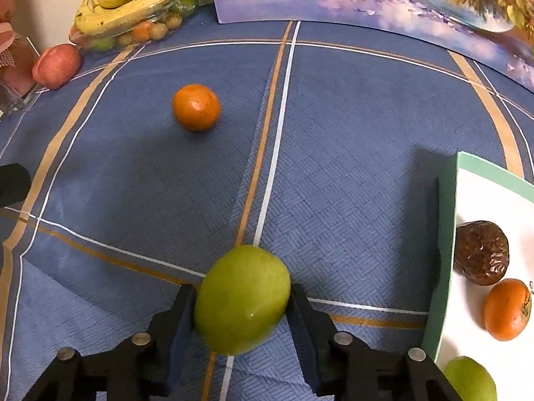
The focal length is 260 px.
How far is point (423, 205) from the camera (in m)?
0.124
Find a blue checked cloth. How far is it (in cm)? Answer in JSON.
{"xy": [344, 189], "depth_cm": 13.8}
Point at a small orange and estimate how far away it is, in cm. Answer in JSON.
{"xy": [196, 107], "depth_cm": 15.7}
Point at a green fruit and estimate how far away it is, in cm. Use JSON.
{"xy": [240, 293], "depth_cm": 9.7}
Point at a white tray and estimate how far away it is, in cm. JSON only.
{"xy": [449, 205], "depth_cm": 10.2}
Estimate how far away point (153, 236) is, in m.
0.153
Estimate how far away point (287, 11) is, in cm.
21.7
